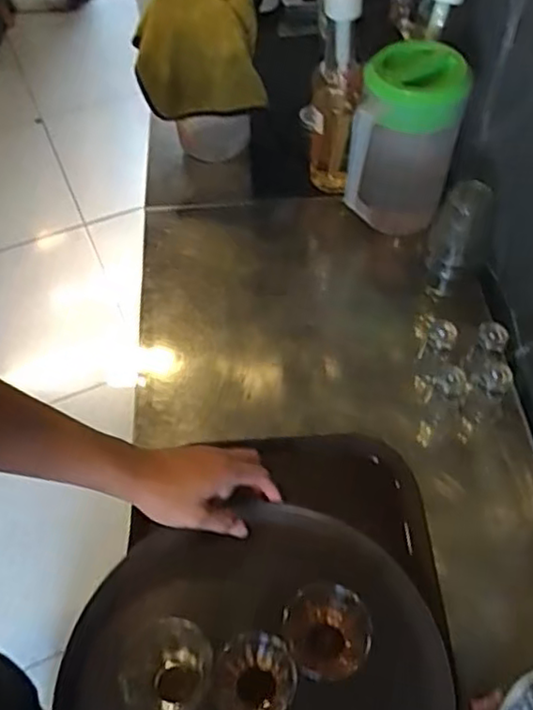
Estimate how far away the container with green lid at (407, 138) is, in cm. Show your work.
Opposite edges: (429, 41), (381, 234)
Real span ≈ 26.3 cm
Apparent span = √((429 - 381)² + (234 - 41)²) = 199 px
Focal length ≈ 650 px
Distance from the camera = focal length × real span / apparent span = 650 × 26.3 / 199 = 85.9 cm
